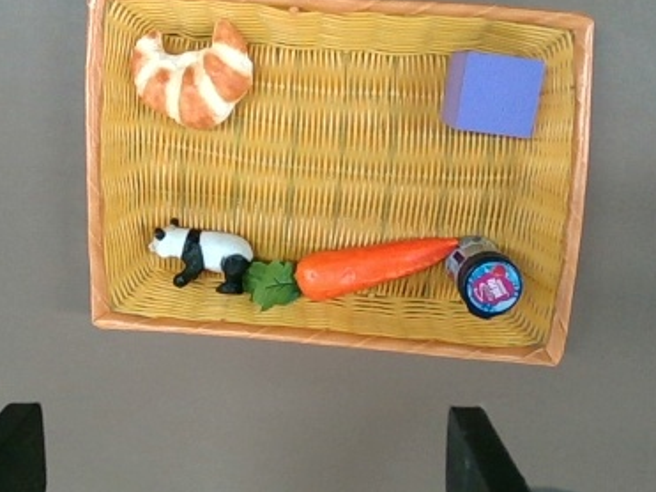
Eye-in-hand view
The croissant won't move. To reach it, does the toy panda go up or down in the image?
Up.
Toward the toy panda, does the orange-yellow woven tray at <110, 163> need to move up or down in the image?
Down.
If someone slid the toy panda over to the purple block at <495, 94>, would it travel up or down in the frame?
Up.
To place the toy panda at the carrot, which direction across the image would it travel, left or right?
Right.
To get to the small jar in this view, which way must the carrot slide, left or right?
Right.
